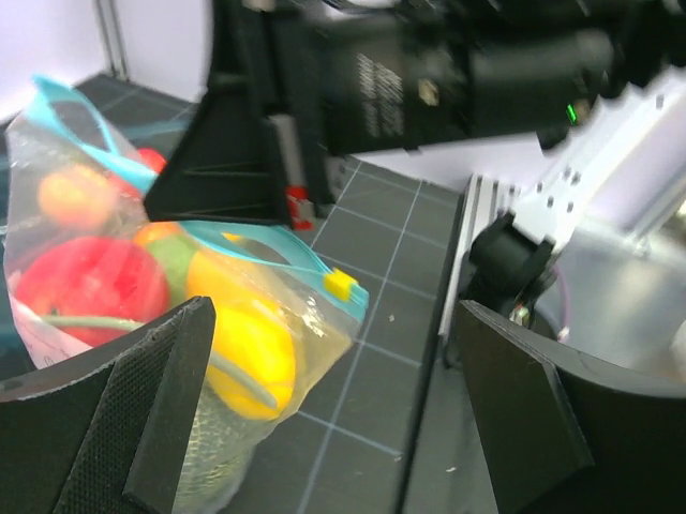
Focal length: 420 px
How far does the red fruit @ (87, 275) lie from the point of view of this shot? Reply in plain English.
The red fruit @ (87, 275) is at a depth of 216 mm.
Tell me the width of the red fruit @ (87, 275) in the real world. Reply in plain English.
The breadth of the red fruit @ (87, 275) is about 40 mm.
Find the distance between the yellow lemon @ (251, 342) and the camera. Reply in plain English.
Measured from the camera, the yellow lemon @ (251, 342) is 201 mm away.
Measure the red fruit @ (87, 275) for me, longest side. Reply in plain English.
Taking its longest dimension, the red fruit @ (87, 275) measures about 76 mm.
